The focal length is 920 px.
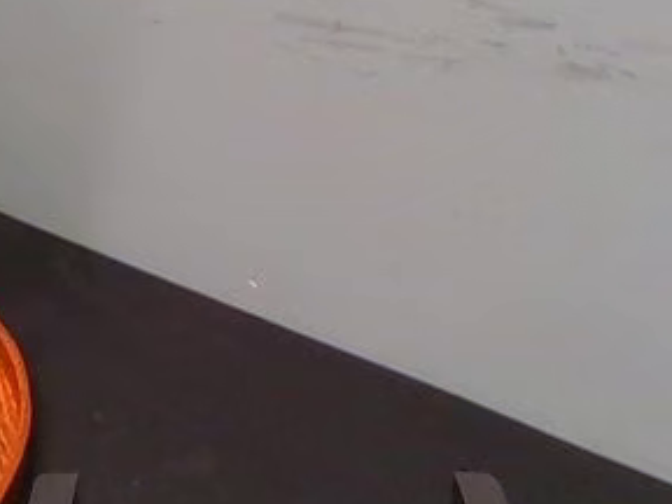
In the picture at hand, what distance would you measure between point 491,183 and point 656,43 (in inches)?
3.68

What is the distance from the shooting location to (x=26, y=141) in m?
0.564

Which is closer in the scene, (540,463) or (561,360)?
(540,463)

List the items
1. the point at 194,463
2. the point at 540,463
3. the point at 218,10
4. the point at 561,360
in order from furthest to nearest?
the point at 218,10 > the point at 561,360 > the point at 540,463 > the point at 194,463

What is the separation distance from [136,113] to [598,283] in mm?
266

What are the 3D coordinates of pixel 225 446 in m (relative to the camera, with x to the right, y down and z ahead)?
(-0.047, 0.081, 0.382)

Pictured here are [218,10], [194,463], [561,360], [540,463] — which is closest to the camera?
[194,463]

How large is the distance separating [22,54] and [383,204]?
0.251 meters

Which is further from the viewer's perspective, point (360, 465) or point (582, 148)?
point (582, 148)

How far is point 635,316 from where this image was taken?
42.8 centimetres

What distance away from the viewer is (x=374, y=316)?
485mm

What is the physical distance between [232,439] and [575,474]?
0.149 m

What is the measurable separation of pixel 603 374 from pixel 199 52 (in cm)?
26.1

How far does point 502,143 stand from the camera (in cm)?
43.4

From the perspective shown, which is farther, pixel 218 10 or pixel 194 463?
pixel 218 10

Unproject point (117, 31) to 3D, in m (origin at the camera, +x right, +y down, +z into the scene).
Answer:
(-0.125, -0.126, 0.512)

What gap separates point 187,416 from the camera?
39.9 centimetres

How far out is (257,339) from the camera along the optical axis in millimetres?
476

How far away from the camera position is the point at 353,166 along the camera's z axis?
18.49 inches

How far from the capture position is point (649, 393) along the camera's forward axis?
434 mm

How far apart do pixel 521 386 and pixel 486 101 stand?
0.456ft

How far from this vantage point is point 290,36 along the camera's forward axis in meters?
0.467

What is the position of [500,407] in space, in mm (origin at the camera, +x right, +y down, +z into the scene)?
(80, 76, 467)
